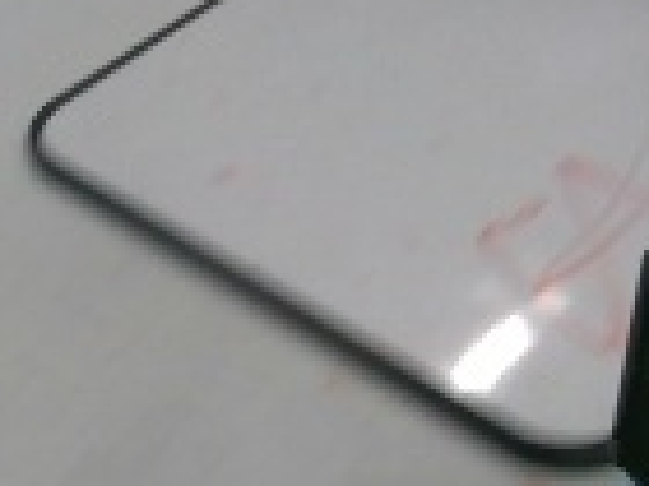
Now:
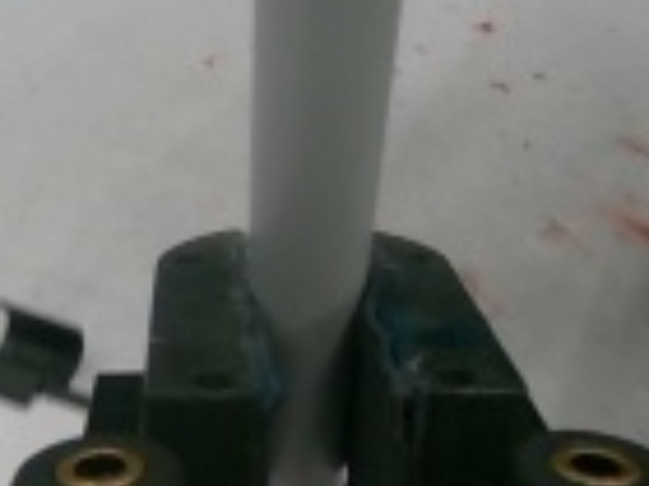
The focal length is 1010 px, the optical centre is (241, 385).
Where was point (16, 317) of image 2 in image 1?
out of view
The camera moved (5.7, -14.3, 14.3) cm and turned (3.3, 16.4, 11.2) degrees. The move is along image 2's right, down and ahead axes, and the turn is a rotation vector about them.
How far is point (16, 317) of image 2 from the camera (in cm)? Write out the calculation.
In image 1: out of view, so can't triangulate
Estimated depth ≈ 18.2 cm
